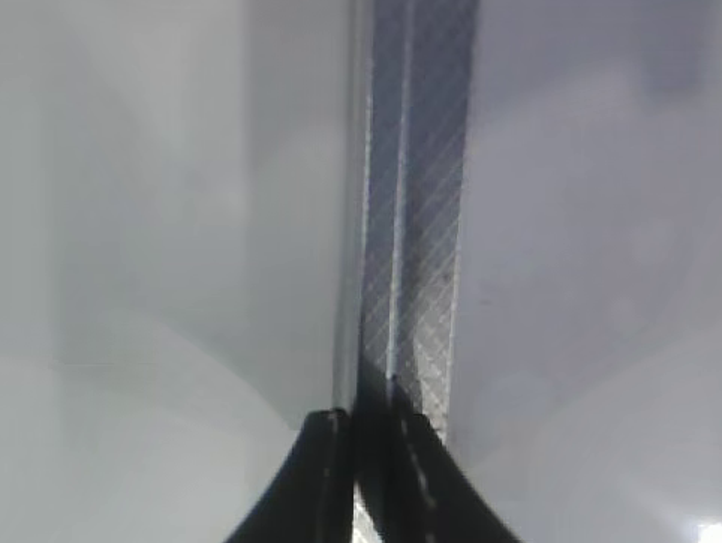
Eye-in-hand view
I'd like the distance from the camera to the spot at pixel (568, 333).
~13.8 cm.
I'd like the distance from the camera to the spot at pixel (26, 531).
~13.4 cm.
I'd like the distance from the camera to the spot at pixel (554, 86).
~12.4 cm.
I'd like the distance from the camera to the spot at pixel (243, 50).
~11.6 cm.
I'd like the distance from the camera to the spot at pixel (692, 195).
~13.4 cm.
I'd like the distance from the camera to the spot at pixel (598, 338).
~13.9 cm.
